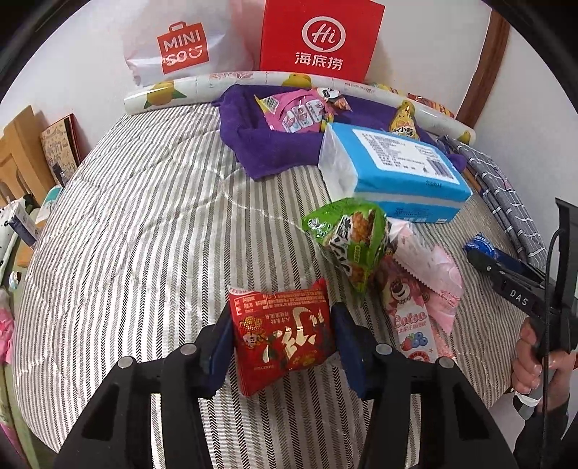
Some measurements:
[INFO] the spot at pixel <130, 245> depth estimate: 153mm
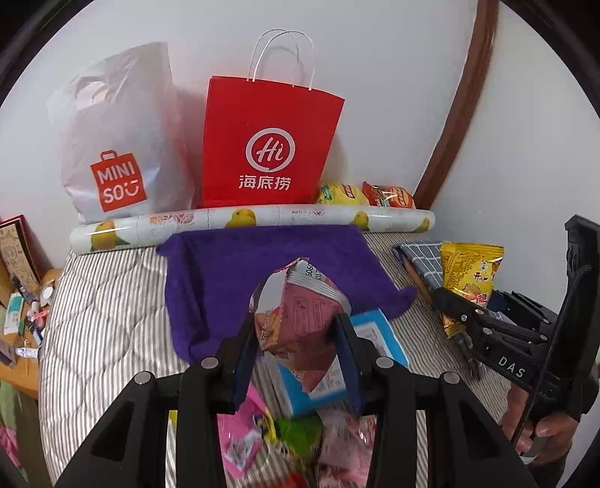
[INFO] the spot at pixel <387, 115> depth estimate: 477mm
